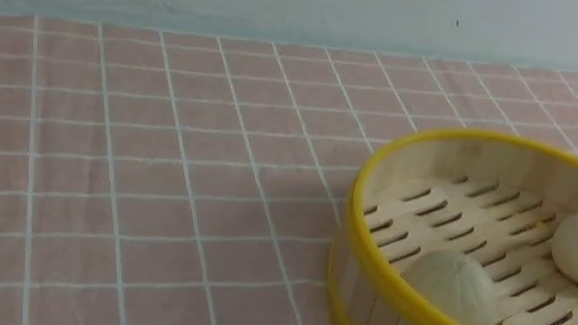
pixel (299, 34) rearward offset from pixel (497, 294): 29.1 centimetres
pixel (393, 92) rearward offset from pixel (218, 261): 22.9 centimetres
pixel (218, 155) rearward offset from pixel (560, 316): 10.7 centimetres
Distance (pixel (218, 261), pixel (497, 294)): 16.7 centimetres
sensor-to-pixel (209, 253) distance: 52.8 centimetres
